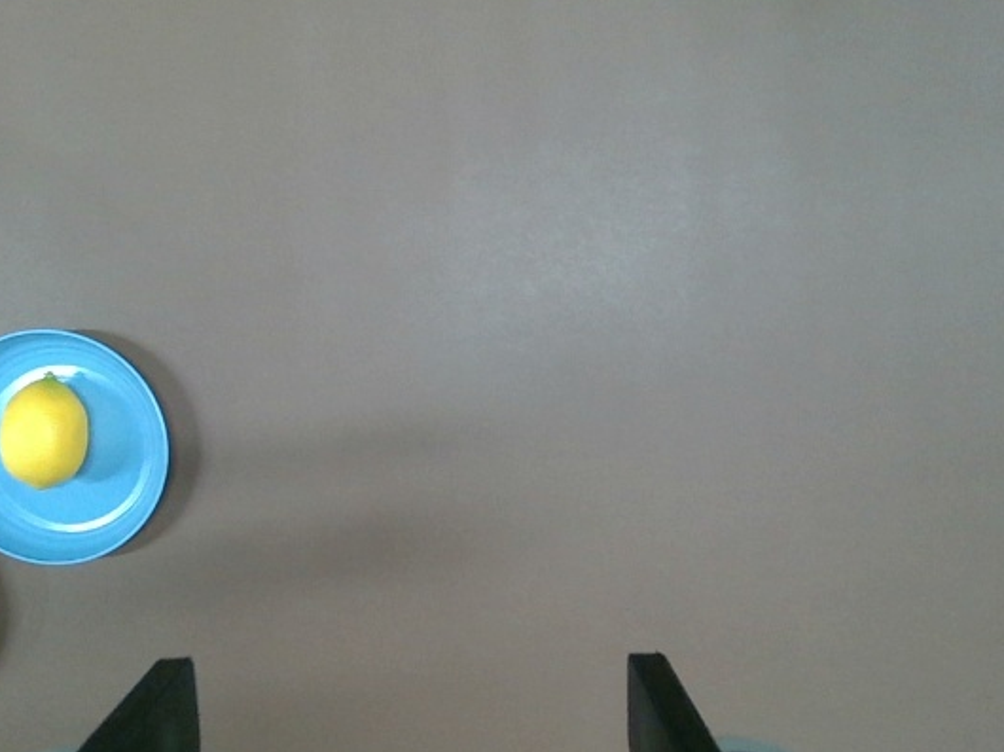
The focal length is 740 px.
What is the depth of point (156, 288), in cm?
61.8
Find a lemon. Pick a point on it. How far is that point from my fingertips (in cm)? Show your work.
Where the fingertips would meet: pixel (414, 665), depth ≈ 16.4 cm
Lemon: pixel (44, 430), depth ≈ 56.5 cm
Ahead = object depth - fingertip depth = 56.5 - 16.4 = 40.1 cm
Right of the fingertips ≈ -31.4 cm
Down from the fingertips ≈ -3.5 cm
Straight-line distance = √(ahead² + right² + down²) = √(40.1² + (-31.4)² + (-3.5)²) = 51.1 cm
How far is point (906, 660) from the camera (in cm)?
64.1
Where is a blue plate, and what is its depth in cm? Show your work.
Pixel: (120, 485)
Edge pixels: (49, 330), (49, 563)
Span in pixels = 563 - 330 = 233 px
Real span ≈ 19.8 cm
Depth = focal length · real span / span in pixels = 740 · 19.8 / 233 = 62.9 cm
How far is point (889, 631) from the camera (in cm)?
63.9
